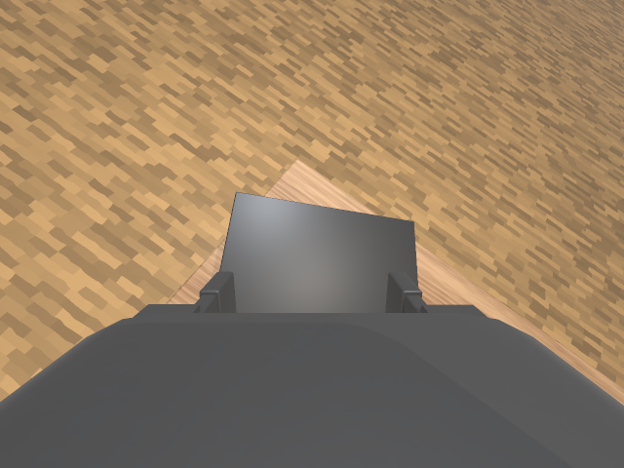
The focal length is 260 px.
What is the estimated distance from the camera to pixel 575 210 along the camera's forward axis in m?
1.331

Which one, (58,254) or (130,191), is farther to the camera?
(130,191)

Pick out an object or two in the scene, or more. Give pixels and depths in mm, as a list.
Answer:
- box [313,256]: 190 mm

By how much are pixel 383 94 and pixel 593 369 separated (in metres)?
1.356

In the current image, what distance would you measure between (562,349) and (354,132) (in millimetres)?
1101

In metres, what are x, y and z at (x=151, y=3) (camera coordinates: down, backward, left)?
(-1.068, -1.213, 0.743)

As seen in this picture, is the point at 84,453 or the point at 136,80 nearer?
the point at 84,453

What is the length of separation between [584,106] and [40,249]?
2840 millimetres

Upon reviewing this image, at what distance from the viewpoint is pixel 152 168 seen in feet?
3.106

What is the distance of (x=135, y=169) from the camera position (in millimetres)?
932

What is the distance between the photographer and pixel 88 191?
874 mm

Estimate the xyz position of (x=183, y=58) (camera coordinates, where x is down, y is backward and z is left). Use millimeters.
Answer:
(-769, -1145, 560)

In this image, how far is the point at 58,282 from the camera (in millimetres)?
770

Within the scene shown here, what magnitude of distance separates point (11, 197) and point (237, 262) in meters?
1.107

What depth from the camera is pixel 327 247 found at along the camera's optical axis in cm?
19.5

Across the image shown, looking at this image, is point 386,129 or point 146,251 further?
point 386,129

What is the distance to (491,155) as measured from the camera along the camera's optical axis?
134.0 cm

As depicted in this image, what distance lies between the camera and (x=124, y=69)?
3.485 feet
